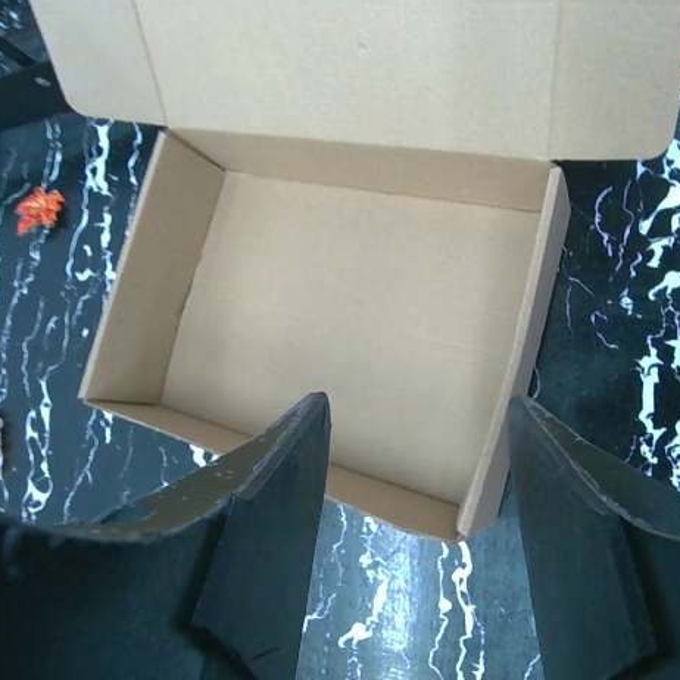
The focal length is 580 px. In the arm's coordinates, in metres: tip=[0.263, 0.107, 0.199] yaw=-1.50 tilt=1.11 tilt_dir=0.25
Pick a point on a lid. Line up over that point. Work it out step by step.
Lid: at (511, 65)
Spot straight below the gripper: (540, 432)
Offset right in the image: about 0.012 m (measured parallel to the ground, though from here the point appears left of the landing spot)
Offset up in the image: about 0.161 m
Image right, in the arm's axes = (cos(yaw), sin(yaw)) = (cos(-1.50), sin(-1.50)) = (0.071, -0.997)
Image up, in the arm's axes = (-sin(yaw), cos(yaw)) = (0.997, 0.071)
Move = offset right * image right + offset up * image up = 0.012 * (0.071, -0.997) + 0.161 * (0.997, 0.071) = (0.161, -0.001) m
Target = tip + move = (0.263, 0.107) + (0.161, -0.001) = (0.424, 0.106) m
Distance to move = sqrt(0.161^2 + (-0.001)^2) = 0.161 m
Lined up before moving (within 0.02 m)? 0.161 >= 0.02, so no
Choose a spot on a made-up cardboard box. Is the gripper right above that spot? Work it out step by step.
Made-up cardboard box: at (351, 222)
Spot straight below the gripper: (540, 432)
Offset right in the image: about -0.116 m
Offset up in the image: about 0.140 m
Image right, in the arm's axes = (cos(yaw), sin(yaw)) = (cos(-1.50), sin(-1.50)) = (0.071, -0.997)
Image up, in the arm's axes = (-sin(yaw), cos(yaw)) = (0.997, 0.071)
Move = offset right * image right + offset up * image up = -0.116 * (0.071, -0.997) + 0.140 * (0.997, 0.071) = (0.131, 0.126) m
Target = tip + move = (0.263, 0.107) + (0.131, 0.126) = (0.394, 0.233) m
Distance to move = sqrt(0.131^2 + 0.126^2) = 0.182 m
Lined up (within 0.02 m)? 0.182 >= 0.02, so no
